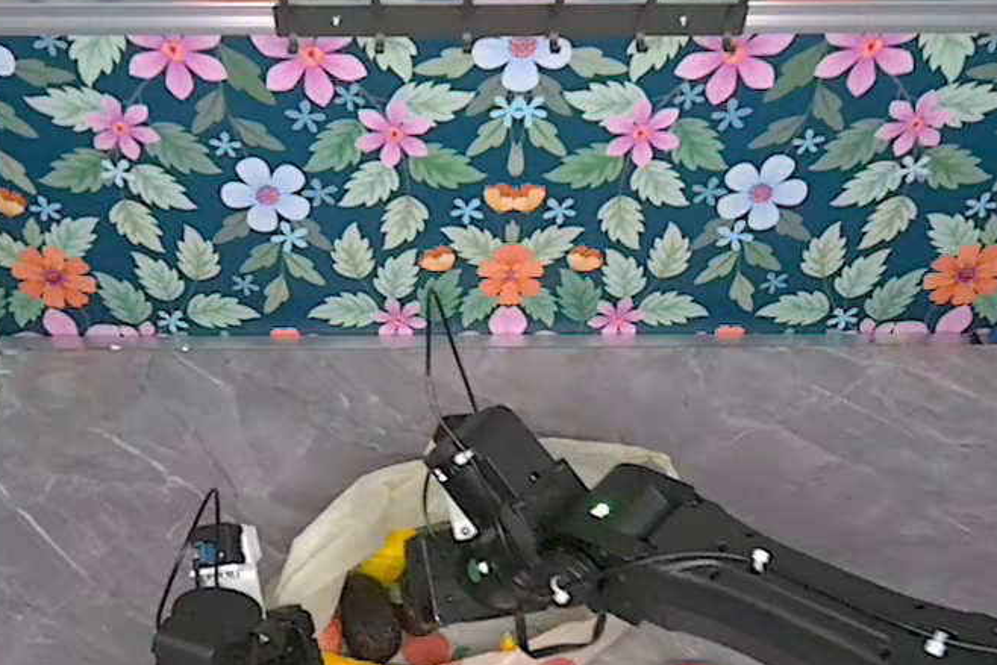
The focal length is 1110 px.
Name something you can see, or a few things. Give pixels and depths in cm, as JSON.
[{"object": "black hook rail", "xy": [470, 18], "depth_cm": 93.9}]
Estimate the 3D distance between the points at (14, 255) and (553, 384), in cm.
59.2
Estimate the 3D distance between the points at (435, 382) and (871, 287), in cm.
49.3
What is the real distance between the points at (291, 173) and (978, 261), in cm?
73.4
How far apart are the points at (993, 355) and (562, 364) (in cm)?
48.0
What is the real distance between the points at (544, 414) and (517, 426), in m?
0.49
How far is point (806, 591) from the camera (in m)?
0.56
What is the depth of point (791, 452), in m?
1.14
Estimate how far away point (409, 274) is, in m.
1.20
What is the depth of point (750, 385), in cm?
120.7
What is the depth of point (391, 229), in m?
1.16
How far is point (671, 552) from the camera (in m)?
0.59
